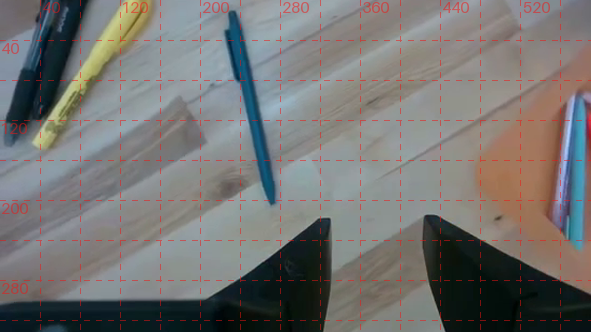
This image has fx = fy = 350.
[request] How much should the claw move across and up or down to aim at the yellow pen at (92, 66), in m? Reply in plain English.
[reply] Lining the jaws up with the yellow pen at (92, 66) requires a translation of 0.188 metres to the left and 0.043 metres up.
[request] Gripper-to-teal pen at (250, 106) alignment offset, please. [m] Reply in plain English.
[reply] In its own frame, the gripper should go toward the teal pen at (250, 106) by 0.080 metres to the left and 0.013 metres up.
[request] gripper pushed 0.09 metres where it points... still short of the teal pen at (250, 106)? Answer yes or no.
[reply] Yes
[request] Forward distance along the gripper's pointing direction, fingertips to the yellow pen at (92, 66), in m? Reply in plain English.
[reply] The forward offset of the yellow pen at (92, 66) from the gripper's fingertips along the tool axis is 0.156 metres.
